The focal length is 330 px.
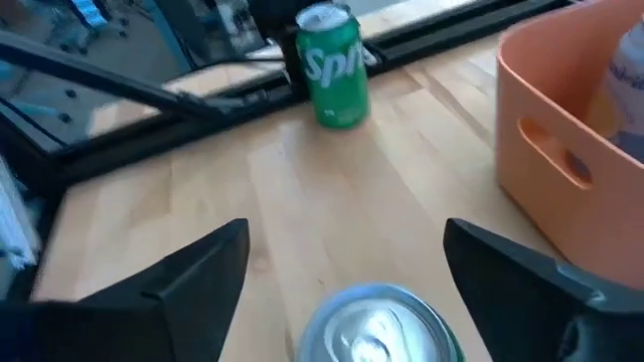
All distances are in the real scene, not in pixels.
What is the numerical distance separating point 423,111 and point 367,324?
307 mm

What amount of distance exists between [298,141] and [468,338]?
10.37 inches

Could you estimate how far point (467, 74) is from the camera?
1.337 feet

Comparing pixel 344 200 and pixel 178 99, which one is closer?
pixel 344 200

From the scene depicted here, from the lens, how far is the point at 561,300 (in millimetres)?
64

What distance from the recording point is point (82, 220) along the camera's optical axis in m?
0.376

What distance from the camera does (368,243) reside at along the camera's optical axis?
28.1cm

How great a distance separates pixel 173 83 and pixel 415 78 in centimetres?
39.4

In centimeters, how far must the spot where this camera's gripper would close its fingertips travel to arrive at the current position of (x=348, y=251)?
17.6

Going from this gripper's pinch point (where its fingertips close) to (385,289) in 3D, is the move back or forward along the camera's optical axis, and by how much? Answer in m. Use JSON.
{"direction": "forward", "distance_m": 0.025}

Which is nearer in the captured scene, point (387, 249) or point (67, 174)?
point (387, 249)

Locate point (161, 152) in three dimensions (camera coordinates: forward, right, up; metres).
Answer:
(0.428, -0.209, 0.038)

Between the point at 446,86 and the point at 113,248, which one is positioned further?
the point at 446,86

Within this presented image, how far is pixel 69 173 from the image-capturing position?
40.9 cm

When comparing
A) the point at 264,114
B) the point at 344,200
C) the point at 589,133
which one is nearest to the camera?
the point at 589,133

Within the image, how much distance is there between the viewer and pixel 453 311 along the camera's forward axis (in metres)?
0.231

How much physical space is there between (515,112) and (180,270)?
22.6 cm

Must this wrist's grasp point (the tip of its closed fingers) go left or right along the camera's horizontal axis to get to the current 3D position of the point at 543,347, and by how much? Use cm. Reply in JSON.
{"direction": "right", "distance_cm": 3.7}

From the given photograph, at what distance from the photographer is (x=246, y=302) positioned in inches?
10.56

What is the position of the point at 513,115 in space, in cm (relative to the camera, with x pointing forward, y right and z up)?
(22.0, 13.0, 4.5)

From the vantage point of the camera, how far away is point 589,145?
0.546 ft

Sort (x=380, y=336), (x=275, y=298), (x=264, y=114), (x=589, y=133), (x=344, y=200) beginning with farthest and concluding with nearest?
(x=264, y=114) > (x=344, y=200) > (x=275, y=298) > (x=589, y=133) > (x=380, y=336)

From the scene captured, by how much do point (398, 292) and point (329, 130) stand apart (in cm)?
28.2

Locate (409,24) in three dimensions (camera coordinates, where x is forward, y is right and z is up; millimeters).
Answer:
(484, 131, 232)

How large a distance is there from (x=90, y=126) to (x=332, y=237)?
1.471ft

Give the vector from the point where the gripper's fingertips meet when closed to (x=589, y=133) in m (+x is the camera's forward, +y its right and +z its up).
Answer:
(0.054, 0.124, 0.043)

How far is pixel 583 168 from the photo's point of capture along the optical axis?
19.3 cm
